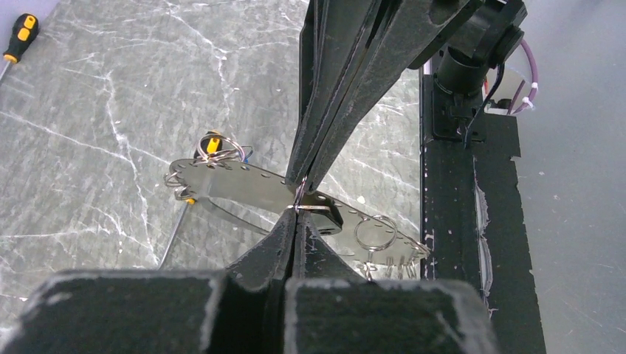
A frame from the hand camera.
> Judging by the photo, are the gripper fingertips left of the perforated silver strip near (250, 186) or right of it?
right
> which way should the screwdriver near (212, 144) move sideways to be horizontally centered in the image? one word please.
right
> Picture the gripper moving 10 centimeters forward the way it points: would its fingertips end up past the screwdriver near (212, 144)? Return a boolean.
false
